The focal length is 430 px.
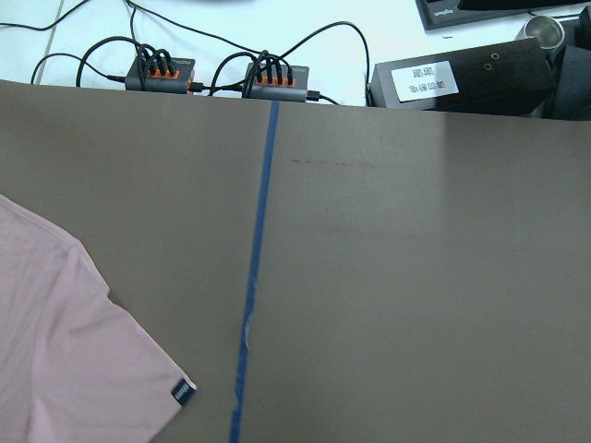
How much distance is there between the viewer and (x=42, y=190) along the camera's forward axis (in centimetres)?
50.8

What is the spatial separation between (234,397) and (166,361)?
81 mm

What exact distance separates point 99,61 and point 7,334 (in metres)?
0.428

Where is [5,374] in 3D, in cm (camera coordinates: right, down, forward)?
(-31.1, 16.5, 45.3)

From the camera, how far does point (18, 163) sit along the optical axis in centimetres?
51.9

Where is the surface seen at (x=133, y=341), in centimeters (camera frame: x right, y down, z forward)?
(-17.5, 13.1, 45.7)

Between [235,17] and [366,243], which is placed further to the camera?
[235,17]

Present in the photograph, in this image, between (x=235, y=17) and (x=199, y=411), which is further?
(x=235, y=17)

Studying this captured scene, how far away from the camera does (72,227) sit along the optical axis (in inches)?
19.49

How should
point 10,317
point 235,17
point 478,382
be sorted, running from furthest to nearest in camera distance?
point 235,17 → point 10,317 → point 478,382

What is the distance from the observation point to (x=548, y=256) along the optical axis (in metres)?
0.466

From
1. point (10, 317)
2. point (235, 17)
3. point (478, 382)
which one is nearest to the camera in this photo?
point (478, 382)

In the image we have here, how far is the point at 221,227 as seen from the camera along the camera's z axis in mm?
489

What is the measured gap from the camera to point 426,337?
44.8 centimetres

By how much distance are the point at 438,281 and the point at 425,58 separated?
0.996ft

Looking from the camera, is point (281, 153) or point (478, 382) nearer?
point (478, 382)

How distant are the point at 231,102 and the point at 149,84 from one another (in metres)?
0.168

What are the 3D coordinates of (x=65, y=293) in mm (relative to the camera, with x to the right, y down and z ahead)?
(-257, 82, 473)

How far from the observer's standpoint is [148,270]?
0.478 m

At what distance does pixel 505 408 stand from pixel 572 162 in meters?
0.287

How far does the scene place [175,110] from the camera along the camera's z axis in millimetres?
530

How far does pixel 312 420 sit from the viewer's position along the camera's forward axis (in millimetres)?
430

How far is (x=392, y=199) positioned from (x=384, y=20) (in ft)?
1.141
